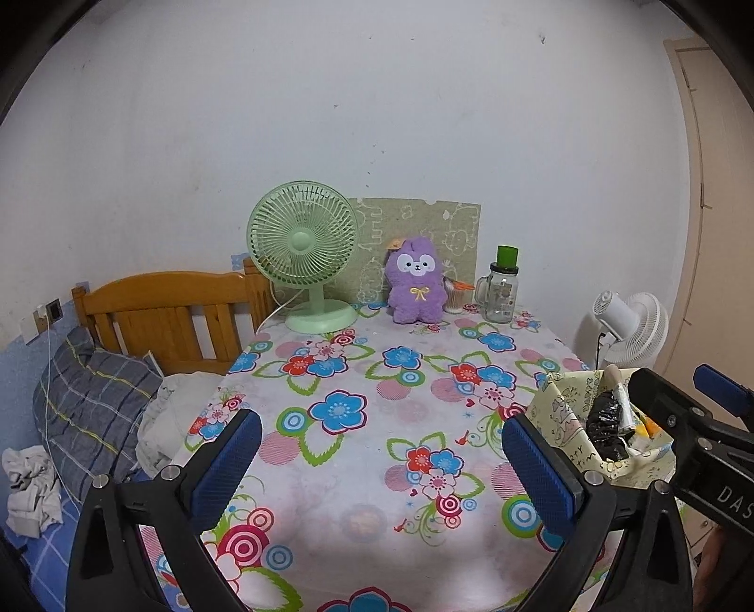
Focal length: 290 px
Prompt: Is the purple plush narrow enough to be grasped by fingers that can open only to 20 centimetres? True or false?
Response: True.

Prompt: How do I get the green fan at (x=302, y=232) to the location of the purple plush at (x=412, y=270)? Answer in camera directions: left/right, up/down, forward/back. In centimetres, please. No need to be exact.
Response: right: 21, down: 4, forward: 17

